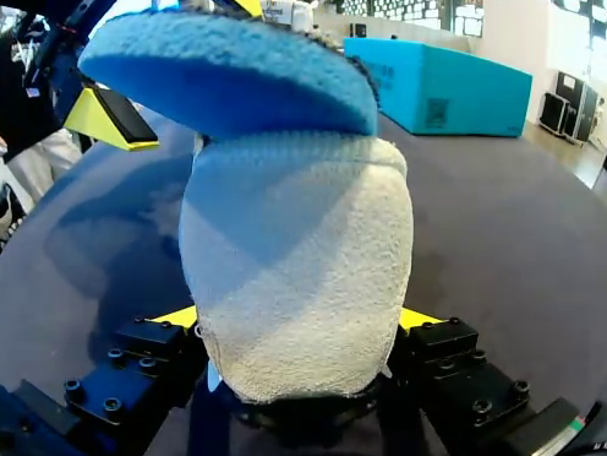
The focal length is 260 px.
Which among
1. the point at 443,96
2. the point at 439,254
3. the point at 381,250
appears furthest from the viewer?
the point at 443,96

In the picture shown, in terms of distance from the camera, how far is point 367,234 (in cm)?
6.1

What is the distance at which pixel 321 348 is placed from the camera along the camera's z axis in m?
0.067

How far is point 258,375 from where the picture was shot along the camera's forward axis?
70 mm

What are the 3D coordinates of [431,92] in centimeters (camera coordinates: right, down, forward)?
(18.6, -19.1, 30.0)

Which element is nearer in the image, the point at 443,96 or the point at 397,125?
the point at 443,96

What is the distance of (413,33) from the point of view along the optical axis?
444.3cm

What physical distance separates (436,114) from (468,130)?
82 millimetres

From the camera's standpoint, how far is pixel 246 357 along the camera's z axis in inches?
2.71

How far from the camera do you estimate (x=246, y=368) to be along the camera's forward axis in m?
0.070

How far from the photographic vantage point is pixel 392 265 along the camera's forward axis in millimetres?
64

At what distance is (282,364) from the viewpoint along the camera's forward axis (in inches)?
2.68

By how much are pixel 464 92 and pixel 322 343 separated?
414mm

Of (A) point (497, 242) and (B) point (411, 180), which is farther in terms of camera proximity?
(B) point (411, 180)

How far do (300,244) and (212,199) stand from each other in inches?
0.95

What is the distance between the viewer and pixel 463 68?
27.4 centimetres

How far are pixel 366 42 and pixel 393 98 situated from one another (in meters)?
0.159

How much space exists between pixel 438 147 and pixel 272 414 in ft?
1.187

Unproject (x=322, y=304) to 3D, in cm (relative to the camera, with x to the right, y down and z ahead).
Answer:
(0.5, 2.0, 6.4)

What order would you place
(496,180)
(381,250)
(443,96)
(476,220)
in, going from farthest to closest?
(443,96), (496,180), (476,220), (381,250)

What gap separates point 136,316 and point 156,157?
0.273m

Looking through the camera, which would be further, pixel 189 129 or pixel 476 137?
pixel 189 129

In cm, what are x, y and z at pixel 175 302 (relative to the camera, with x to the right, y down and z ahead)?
(-8.4, 5.0, 15.1)
